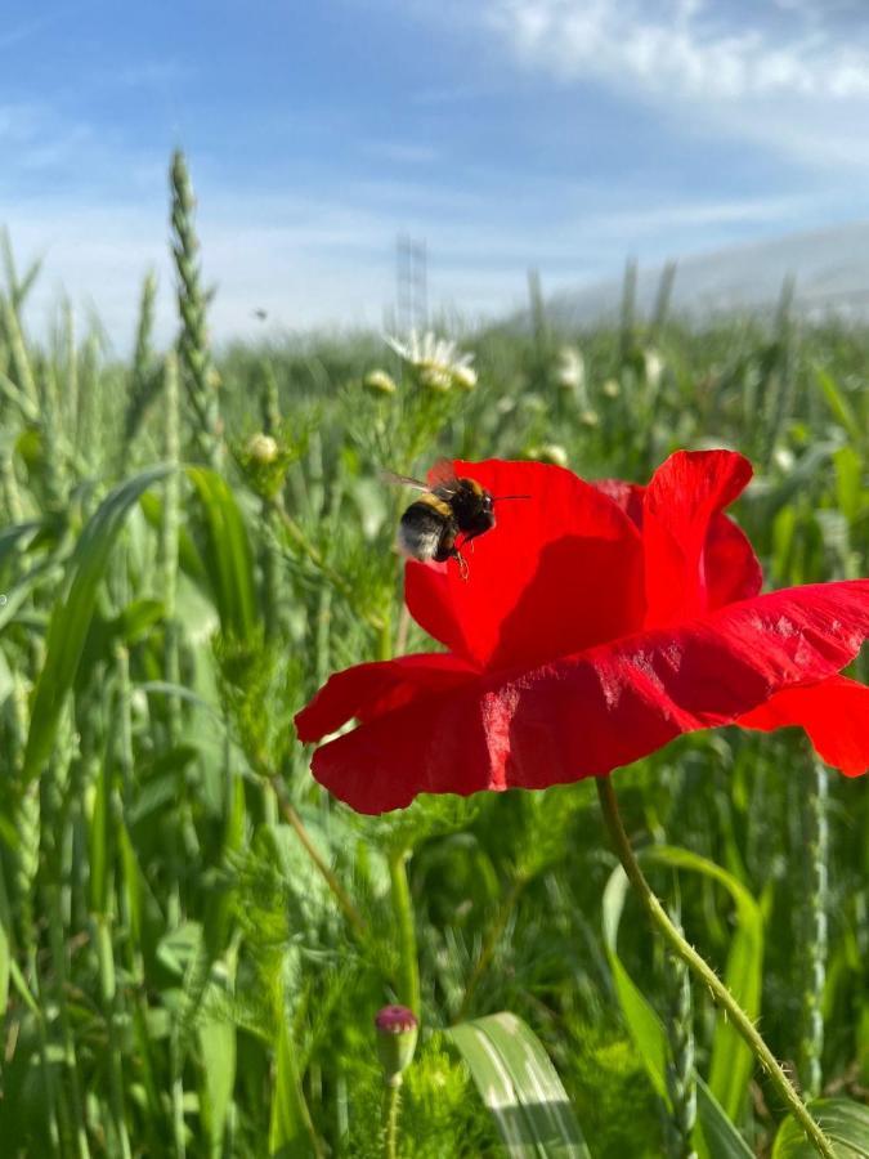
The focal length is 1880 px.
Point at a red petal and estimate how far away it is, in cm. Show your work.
Pixel: (533, 573)
Endpoints: (425, 627), (631, 524)
Size in pixels = √((631 - 425)² + (627 - 524)²) = 230 px
Real size ≈ 3.7 cm
Depth = focal length × real size / size in pixels = 1880 × 3.7 / 230 = 30.2 cm
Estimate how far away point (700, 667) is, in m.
0.28
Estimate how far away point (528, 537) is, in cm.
30.7
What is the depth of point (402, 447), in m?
0.43
